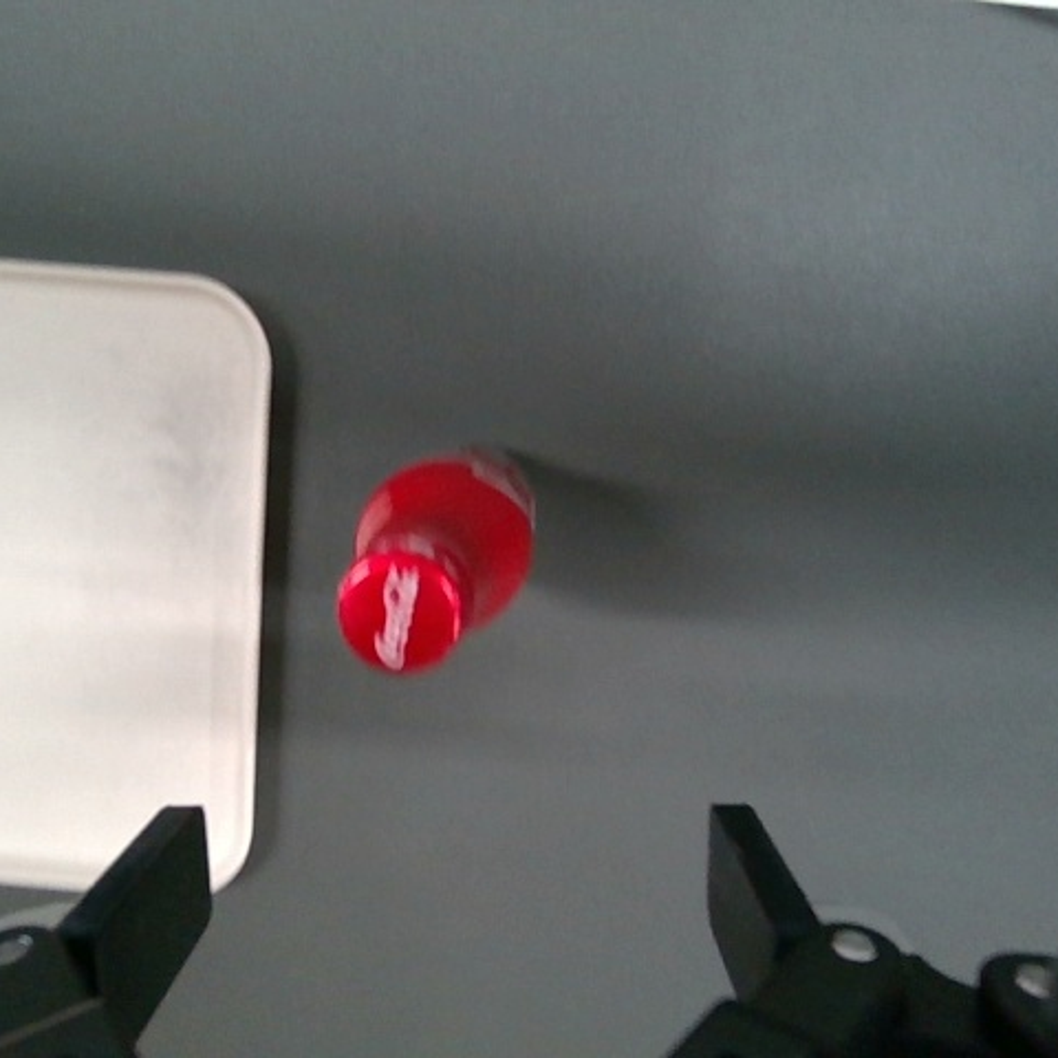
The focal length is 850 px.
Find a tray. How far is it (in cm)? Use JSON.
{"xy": [9, 552], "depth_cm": 35.7}
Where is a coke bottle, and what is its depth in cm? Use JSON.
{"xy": [435, 563], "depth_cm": 17.8}
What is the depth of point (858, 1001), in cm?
8.5
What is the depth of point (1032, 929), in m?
0.38
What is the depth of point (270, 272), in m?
0.34
